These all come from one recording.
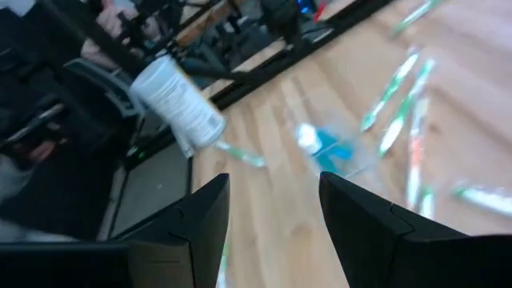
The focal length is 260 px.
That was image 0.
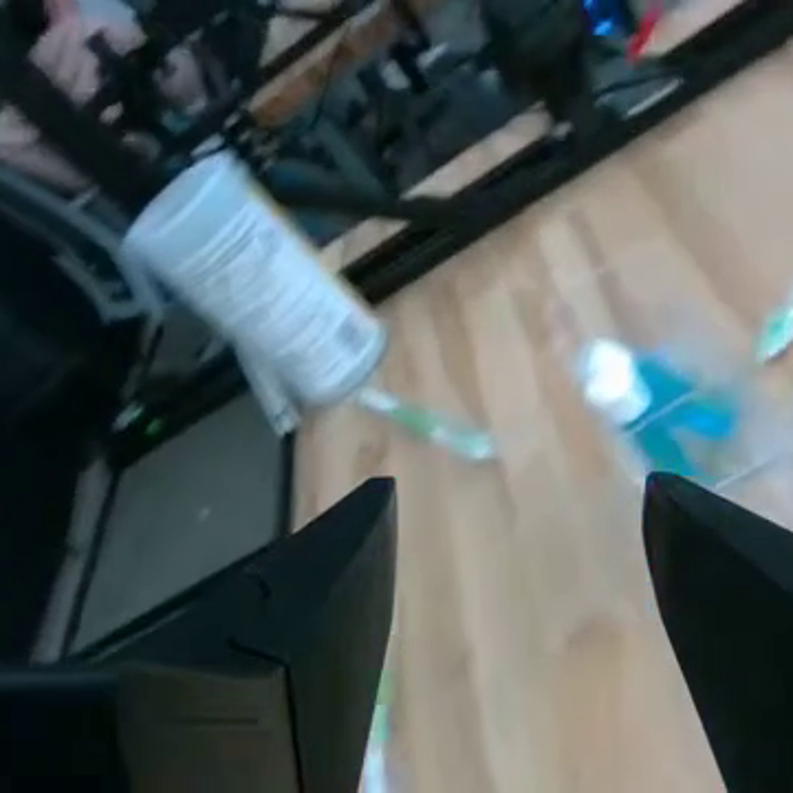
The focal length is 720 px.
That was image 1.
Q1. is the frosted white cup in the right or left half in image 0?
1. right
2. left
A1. 2. left

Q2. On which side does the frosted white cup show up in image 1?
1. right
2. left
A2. 2. left

